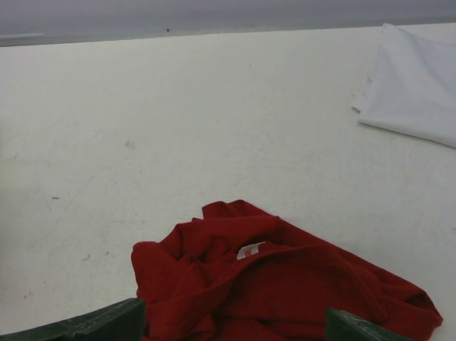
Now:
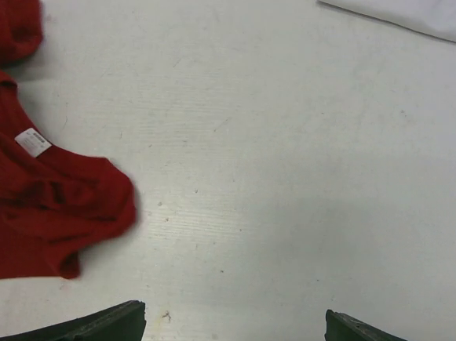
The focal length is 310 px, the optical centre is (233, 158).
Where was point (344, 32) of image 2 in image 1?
[388, 151]
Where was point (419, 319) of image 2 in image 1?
out of view
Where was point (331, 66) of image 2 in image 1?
[379, 183]
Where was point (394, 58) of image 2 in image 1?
[438, 174]
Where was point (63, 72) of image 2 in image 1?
[139, 192]
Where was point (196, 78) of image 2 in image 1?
[256, 197]
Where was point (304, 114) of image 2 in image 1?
[359, 231]
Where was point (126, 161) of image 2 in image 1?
hidden
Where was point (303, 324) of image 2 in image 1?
out of view
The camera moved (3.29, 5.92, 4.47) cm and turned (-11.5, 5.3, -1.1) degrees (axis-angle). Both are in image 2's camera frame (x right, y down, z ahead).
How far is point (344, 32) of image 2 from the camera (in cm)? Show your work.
Same point in image 1: (388, 151)
Lens distortion: small
With the camera's turn undone = (388, 151) rotated by (11.5, -5.3, 1.1) degrees = (357, 92)
Disparity in y = 92 - 32 = 60 px
Pixels from centre = 92 - 158 = -66 px
Depth = (focal length * move down - pixels from centre * move ahead) / disparity = (310 * 5.92 - (-66) * 4.47) / 60 = (1835.2 - (-295.02)) / 60 = 2130.22 / 60 = 35.5 cm
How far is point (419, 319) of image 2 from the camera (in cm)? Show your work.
Same point in image 1: out of view, so can't triangulate
Depth by eye ≈ 25.6 cm
